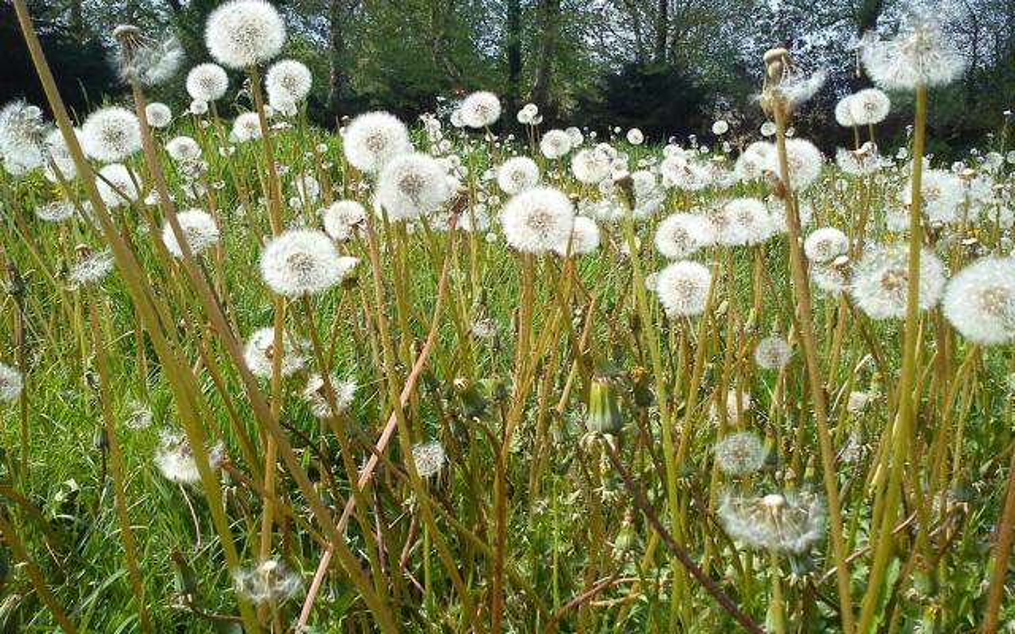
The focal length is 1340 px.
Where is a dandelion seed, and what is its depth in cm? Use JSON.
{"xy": [774, 520], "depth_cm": 52.4}
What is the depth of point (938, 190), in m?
0.82
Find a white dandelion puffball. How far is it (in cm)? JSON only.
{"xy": [302, 263], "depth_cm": 64.9}
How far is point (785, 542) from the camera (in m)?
0.52
